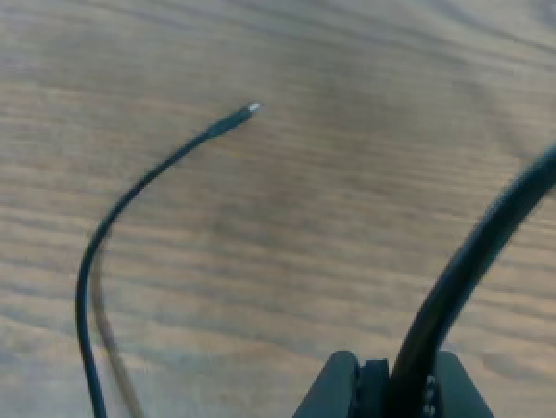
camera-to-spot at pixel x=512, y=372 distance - 12.9 in
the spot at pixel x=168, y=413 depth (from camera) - 12.3 in
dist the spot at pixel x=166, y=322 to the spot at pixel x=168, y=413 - 1.6 in
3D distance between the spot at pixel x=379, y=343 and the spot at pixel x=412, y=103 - 5.7 in
